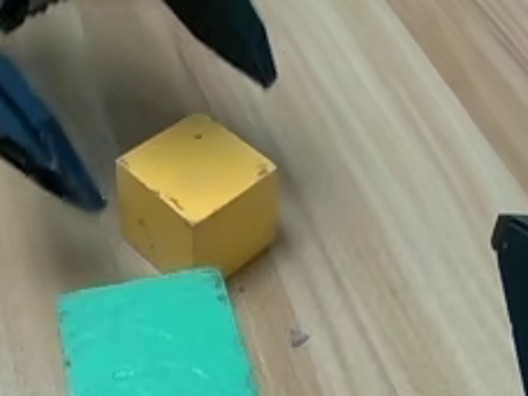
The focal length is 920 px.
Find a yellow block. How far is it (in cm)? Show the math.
Position in the image: (198, 193)
Edge pixels: (119, 195), (276, 195)
Size in pixels = 276 − 119 = 157 px
Real size ≈ 5.3 cm
Depth = focal length × real size ÷ size in pixels = 920 × 5.3 ÷ 157 = 31.1 cm
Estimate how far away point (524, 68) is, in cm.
37.8
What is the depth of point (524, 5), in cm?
40.7
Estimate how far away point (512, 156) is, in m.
0.343
